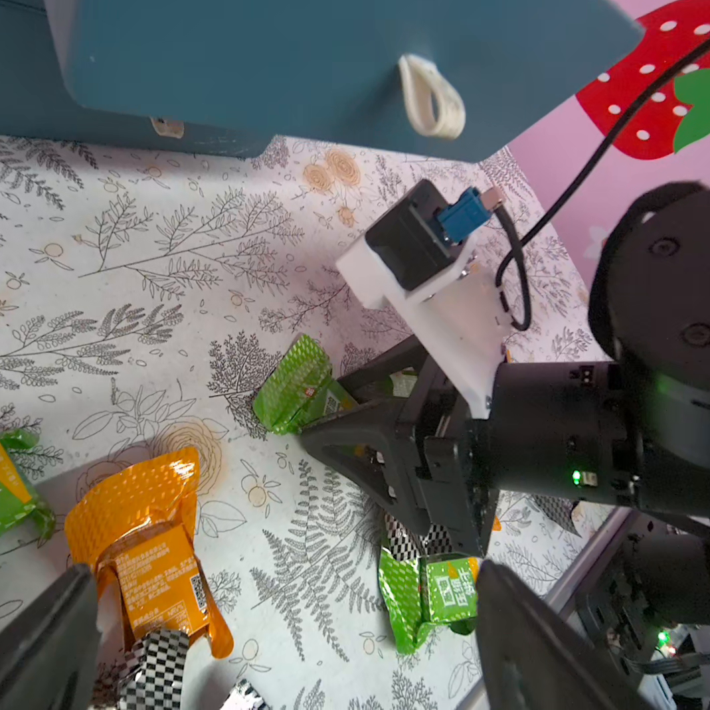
The black checked cookie at (x=156, y=665): offset from the fingertips, in the hand frame?
5.2 centimetres to the left, 9.5 centimetres down and 3.4 centimetres forward.
Lateral offset direction of the orange cookie at (x=149, y=535) relative to the TCP: left or right?
Left.
Looking down the gripper's axis, how far ahead of the tips is the orange cookie at (x=149, y=535)?
7.1 centimetres.
